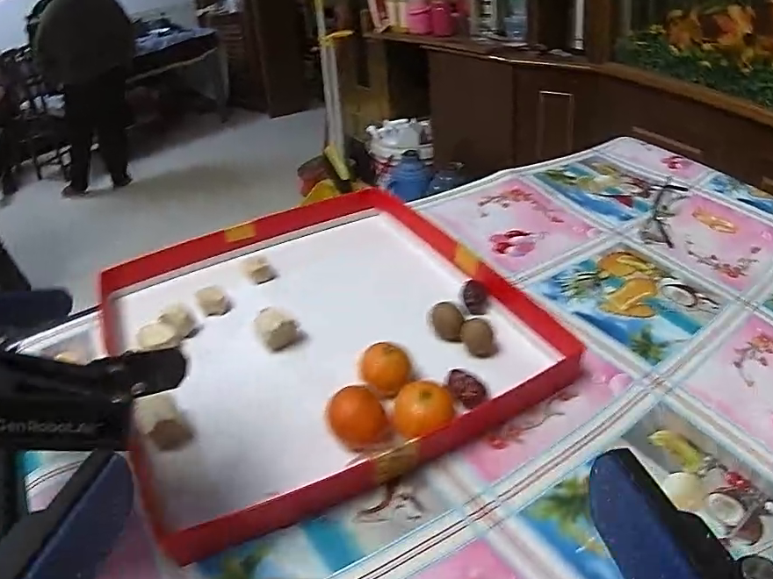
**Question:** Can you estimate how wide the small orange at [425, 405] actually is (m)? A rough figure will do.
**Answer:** 0.03 meters

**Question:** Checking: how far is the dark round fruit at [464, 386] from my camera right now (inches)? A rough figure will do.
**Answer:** 11 inches

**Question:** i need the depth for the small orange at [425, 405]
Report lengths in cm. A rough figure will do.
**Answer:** 26 centimeters

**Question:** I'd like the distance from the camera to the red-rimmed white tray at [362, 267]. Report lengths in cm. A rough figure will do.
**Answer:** 42 centimeters

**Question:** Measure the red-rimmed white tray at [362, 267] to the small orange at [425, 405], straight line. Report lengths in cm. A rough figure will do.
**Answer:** 17 centimeters

